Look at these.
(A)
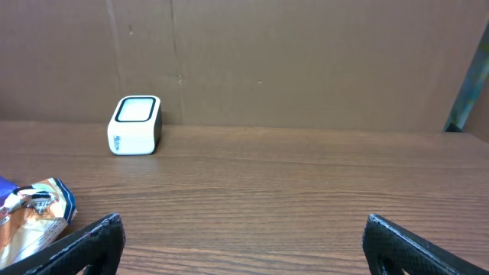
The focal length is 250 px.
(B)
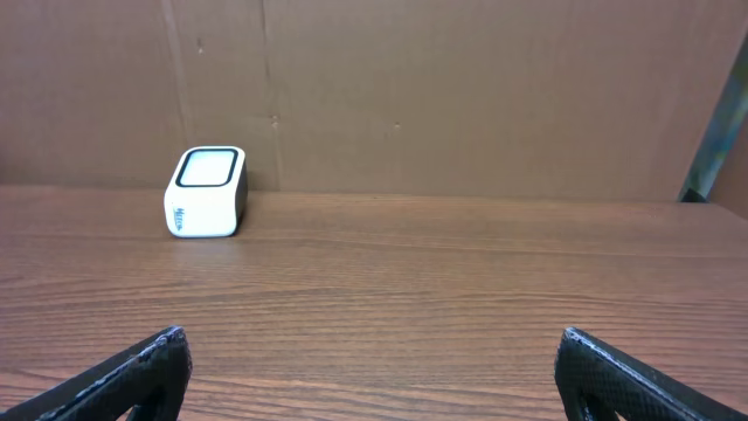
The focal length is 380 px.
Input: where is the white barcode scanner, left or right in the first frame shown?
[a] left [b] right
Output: a
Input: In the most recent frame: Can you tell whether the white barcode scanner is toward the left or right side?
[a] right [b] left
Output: b
